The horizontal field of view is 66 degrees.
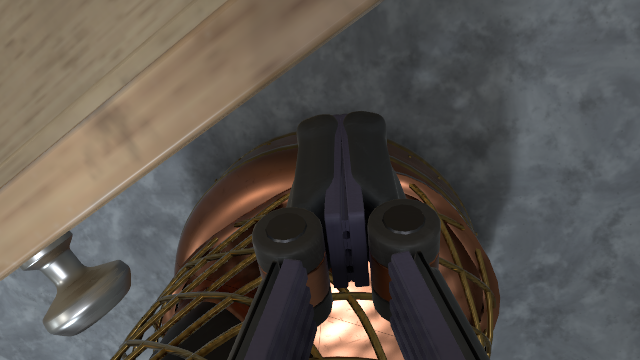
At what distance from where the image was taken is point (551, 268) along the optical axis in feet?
3.157

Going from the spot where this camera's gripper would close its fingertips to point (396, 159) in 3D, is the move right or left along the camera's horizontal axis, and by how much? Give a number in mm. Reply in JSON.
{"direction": "right", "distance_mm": 116}

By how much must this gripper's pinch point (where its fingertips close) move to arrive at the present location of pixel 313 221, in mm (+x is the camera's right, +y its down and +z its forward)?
(-8, 10, -33)

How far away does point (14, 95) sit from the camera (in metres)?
0.207

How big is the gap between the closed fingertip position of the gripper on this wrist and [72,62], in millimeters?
132

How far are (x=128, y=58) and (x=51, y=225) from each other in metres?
0.042

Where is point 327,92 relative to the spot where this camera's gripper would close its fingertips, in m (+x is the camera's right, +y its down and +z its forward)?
(0.007, -0.159, 0.765)

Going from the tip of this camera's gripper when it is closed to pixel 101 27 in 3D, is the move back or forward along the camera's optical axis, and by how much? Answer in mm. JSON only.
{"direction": "forward", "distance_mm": 55}

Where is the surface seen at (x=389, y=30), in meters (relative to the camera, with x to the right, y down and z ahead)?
(0.120, -0.259, 0.850)

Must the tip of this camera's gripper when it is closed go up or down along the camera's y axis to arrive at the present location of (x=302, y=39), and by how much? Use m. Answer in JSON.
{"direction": "up", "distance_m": 0.024}

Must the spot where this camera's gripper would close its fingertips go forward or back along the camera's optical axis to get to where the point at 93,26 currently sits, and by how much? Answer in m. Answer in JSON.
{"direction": "forward", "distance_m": 0.056}

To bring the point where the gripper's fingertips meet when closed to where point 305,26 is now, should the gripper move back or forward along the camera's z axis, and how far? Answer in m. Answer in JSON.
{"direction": "back", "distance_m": 0.050}

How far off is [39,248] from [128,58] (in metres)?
0.049

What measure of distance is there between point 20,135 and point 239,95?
16.6 centimetres

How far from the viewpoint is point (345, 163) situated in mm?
120

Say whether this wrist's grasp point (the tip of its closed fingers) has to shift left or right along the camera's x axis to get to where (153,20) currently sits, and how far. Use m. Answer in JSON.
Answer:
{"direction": "left", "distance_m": 0.071}

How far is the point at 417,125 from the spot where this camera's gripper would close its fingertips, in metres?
0.789

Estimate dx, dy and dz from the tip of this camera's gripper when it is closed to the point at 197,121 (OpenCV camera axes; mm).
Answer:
(-31, -10, -41)

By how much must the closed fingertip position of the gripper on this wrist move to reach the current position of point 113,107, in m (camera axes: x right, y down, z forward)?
(-0.047, -0.013, -0.040)

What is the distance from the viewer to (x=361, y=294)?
0.527 m
